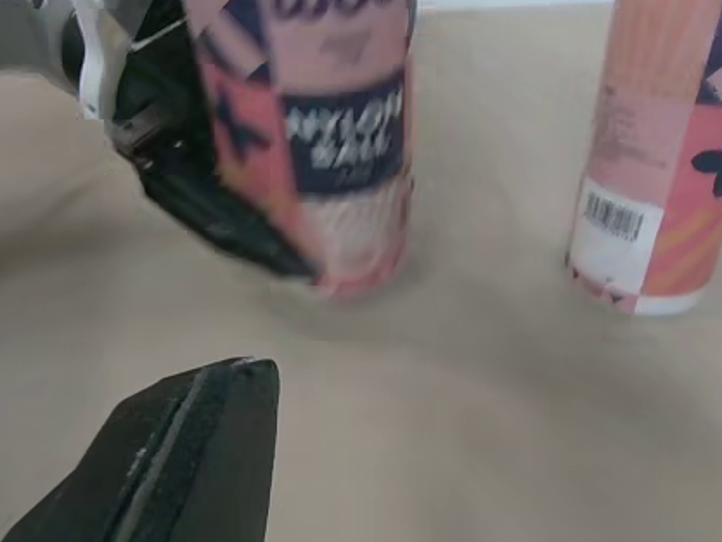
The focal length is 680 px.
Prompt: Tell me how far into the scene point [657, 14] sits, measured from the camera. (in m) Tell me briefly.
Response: The z-distance from the camera to point [657, 14] is 0.224 m.

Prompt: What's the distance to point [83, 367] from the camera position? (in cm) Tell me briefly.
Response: In this image, the depth of point [83, 367] is roughly 25.4 cm.

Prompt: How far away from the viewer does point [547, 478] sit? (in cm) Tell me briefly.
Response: Point [547, 478] is at a depth of 20.6 cm.

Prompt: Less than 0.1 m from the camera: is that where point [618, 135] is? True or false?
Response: false

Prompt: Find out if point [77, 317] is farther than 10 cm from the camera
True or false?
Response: true

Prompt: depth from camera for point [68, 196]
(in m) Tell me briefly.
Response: Point [68, 196] is at a depth of 0.355 m.

